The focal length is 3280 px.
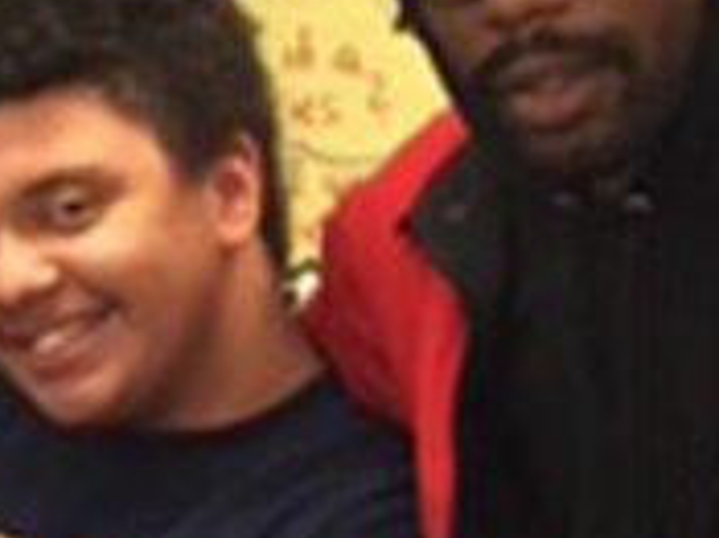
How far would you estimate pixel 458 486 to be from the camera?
1.73 meters

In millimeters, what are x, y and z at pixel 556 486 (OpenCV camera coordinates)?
(100, 114, 1754)

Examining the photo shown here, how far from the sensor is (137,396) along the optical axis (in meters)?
1.68

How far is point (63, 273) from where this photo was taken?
163 cm

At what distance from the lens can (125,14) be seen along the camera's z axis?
5.52 feet

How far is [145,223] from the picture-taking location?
5.41 feet

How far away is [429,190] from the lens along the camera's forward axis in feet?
5.95

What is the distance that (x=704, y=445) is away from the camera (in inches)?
65.6

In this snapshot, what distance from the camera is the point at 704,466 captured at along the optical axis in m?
1.67

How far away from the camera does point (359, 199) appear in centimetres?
191
